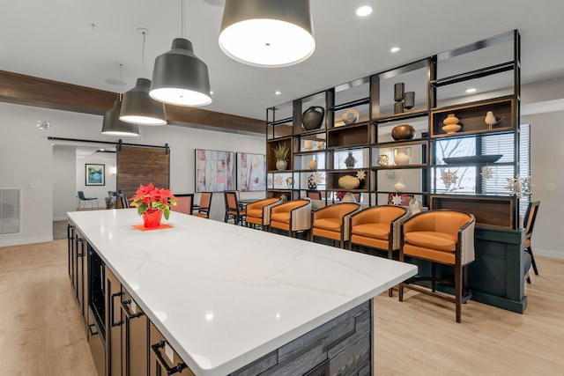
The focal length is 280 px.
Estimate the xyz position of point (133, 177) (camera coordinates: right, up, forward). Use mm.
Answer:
(-3369, 240, 6422)

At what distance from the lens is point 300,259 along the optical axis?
1.38m

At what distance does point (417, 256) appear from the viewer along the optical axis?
2.82 metres

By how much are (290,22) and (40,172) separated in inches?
260

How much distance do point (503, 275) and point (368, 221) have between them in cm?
144

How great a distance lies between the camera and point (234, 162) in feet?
27.0

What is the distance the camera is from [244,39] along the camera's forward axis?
1312 mm

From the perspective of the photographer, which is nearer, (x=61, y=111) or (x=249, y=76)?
(x=249, y=76)

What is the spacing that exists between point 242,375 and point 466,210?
340 centimetres

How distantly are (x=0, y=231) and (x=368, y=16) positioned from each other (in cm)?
703

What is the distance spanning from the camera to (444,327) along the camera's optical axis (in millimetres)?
2436

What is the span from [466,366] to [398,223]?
148 centimetres

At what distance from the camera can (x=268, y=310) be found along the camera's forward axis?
2.71 ft

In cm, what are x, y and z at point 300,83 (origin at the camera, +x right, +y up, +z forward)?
(29, 169, 457)

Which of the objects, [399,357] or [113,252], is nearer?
[113,252]

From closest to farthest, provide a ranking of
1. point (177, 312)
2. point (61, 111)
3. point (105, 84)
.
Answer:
point (177, 312), point (105, 84), point (61, 111)

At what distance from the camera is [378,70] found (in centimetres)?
401

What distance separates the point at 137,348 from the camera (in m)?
1.08

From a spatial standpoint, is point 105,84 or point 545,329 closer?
point 545,329

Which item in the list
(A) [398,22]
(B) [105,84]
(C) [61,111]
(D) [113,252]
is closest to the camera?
(D) [113,252]

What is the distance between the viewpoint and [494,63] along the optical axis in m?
3.87

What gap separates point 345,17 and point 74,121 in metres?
5.81

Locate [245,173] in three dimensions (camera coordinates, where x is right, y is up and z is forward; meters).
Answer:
(-1.09, 0.42, 8.47)
